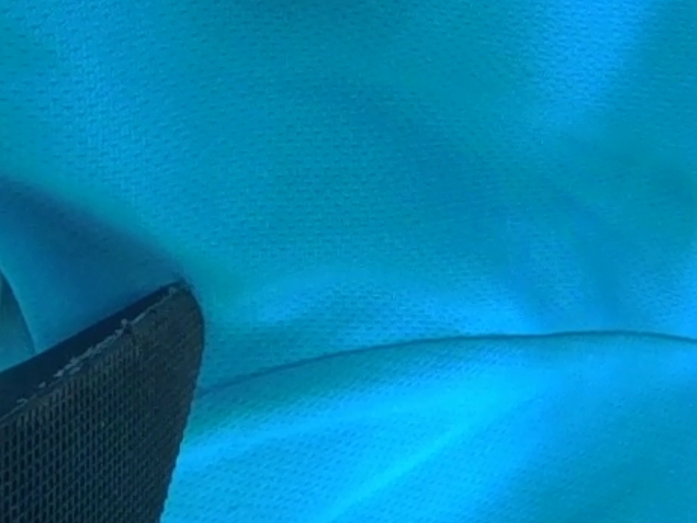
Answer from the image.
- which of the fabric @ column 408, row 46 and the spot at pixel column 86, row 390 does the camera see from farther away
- the fabric @ column 408, row 46
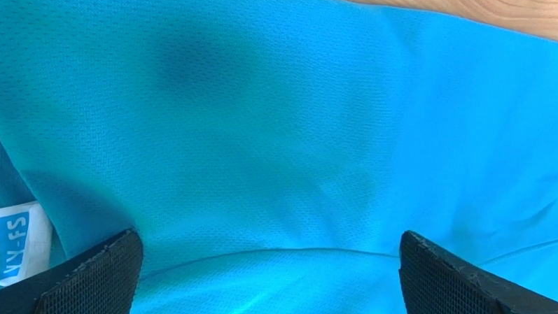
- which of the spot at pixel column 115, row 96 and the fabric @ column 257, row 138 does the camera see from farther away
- the fabric @ column 257, row 138
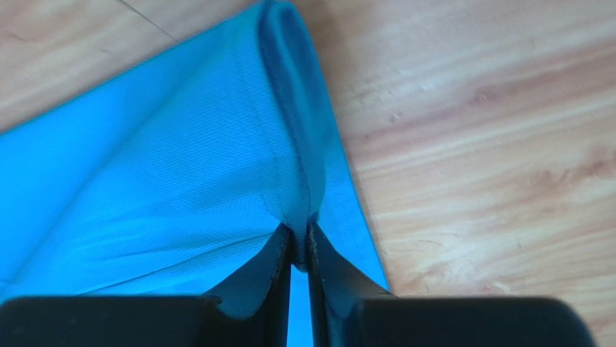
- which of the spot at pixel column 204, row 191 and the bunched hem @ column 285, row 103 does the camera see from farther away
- the spot at pixel column 204, row 191
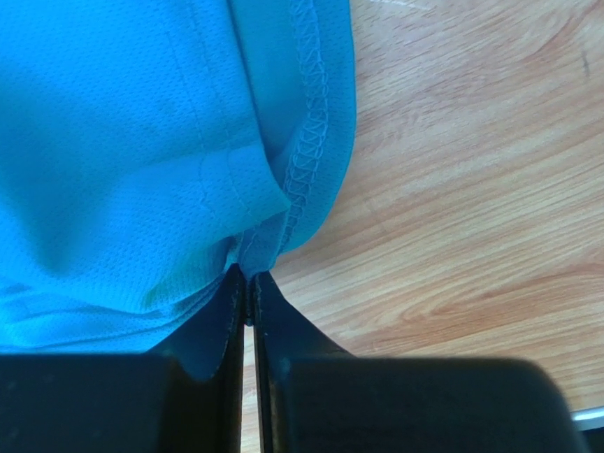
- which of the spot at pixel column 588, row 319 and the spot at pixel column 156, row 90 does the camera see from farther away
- the spot at pixel column 588, row 319
